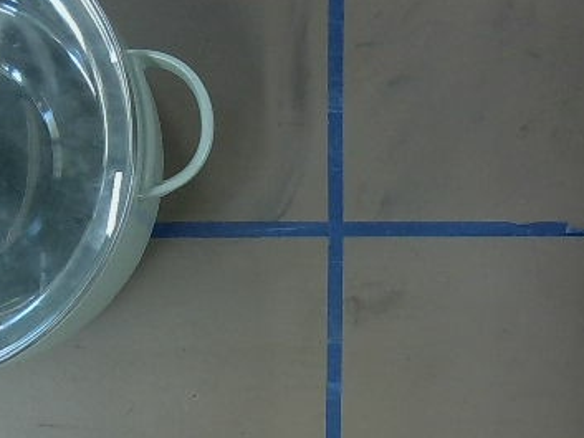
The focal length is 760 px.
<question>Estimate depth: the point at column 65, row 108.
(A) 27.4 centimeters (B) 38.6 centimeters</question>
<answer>(B) 38.6 centimeters</answer>
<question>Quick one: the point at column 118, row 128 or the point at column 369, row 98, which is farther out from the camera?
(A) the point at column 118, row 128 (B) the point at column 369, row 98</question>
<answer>(B) the point at column 369, row 98</answer>
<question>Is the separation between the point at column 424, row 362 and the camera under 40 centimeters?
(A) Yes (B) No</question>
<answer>(B) No</answer>
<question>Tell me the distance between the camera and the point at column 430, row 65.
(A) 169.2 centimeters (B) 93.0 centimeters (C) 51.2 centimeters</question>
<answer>(C) 51.2 centimeters</answer>
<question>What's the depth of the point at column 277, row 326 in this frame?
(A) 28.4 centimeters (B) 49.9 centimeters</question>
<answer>(B) 49.9 centimeters</answer>
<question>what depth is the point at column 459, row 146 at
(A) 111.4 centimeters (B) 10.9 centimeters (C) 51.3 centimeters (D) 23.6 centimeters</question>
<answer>(C) 51.3 centimeters</answer>
